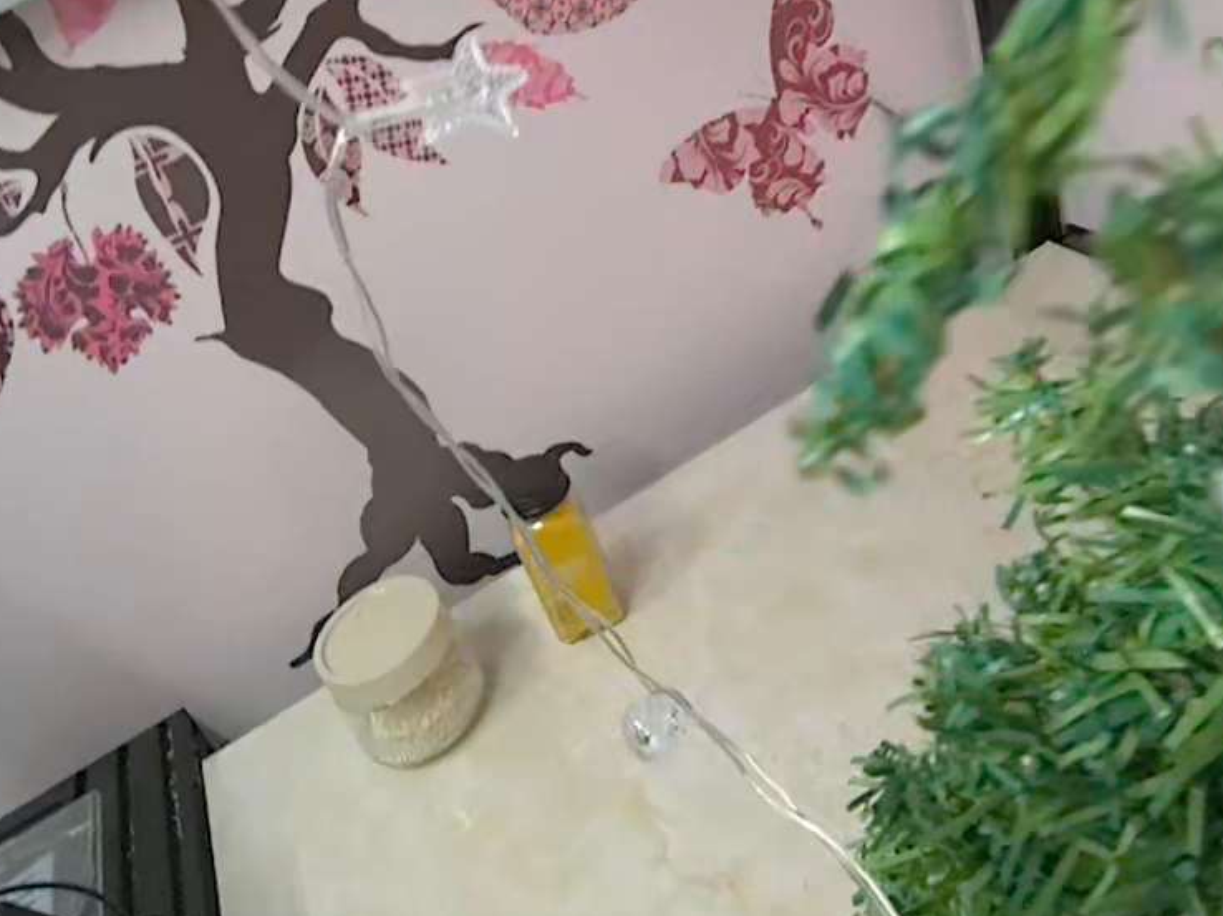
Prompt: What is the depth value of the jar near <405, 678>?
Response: 0.626 metres

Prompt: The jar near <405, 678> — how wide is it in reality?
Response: 0.075 metres

